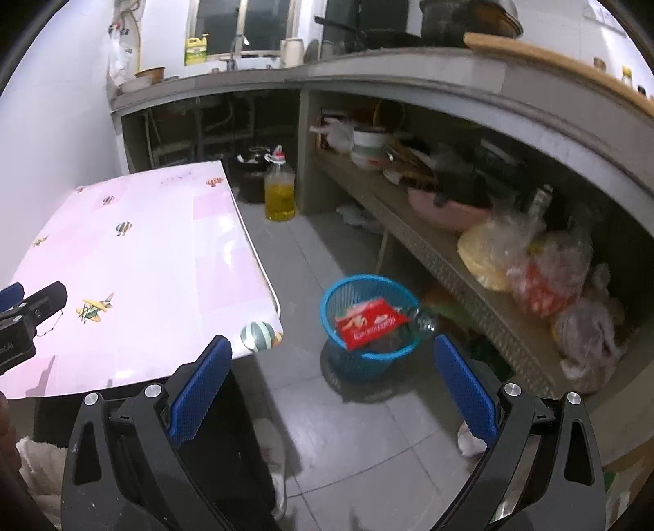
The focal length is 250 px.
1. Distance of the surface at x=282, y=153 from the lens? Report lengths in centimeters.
about 109.6 cm
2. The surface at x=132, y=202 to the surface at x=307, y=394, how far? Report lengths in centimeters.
about 63.9 cm
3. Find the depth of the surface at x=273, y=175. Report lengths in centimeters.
about 114.4 cm
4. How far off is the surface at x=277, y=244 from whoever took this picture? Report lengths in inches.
about 43.5 in
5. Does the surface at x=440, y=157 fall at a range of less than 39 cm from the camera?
no
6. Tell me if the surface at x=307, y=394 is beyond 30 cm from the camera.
yes
